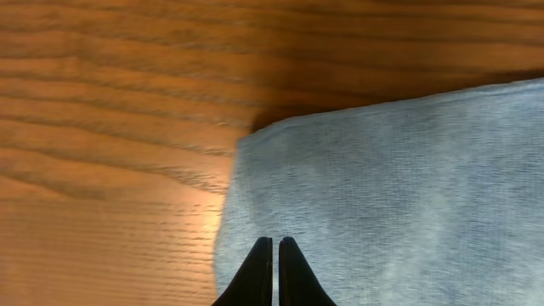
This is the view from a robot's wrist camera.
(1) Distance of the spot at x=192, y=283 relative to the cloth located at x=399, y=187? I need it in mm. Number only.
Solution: 116
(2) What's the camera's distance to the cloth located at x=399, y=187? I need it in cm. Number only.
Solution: 12.5
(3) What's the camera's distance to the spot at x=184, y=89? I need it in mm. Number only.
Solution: 124
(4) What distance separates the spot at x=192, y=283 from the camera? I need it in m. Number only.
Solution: 0.147
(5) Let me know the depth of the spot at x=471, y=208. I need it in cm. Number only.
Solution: 12.3
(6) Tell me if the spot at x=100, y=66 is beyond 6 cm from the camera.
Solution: Yes
